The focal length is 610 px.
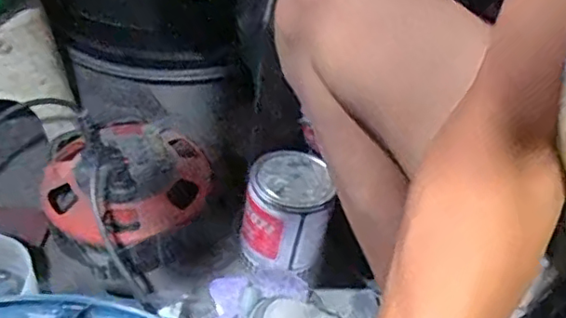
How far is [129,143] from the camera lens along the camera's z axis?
0.778 metres

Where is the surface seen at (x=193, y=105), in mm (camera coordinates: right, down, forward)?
(-147, -87, 988)

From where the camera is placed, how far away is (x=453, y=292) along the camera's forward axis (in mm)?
313

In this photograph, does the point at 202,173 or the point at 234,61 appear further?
the point at 234,61

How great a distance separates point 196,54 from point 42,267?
45.9 cm

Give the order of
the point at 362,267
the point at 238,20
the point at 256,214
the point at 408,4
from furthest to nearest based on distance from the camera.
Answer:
1. the point at 238,20
2. the point at 362,267
3. the point at 256,214
4. the point at 408,4

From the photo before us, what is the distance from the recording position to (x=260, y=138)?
3.021 ft

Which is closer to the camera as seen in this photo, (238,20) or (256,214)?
(256,214)

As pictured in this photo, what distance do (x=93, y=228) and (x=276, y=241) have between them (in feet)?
0.697

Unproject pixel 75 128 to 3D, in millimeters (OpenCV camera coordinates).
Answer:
(-291, -42, 850)

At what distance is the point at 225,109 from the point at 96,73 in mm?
221

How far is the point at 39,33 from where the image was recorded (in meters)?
0.772

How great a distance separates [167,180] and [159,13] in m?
0.355

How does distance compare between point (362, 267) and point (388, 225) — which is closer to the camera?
point (388, 225)

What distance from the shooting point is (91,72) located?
0.987 metres

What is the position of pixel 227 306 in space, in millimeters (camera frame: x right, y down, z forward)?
(-65, 173, 708)

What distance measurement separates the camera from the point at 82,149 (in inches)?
30.24

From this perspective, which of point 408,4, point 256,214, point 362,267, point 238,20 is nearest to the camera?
point 408,4

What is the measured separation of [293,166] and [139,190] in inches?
7.35

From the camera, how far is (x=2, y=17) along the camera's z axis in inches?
28.46

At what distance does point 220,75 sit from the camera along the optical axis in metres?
1.032

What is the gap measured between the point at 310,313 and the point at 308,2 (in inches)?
13.81

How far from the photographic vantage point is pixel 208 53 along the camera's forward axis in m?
1.028
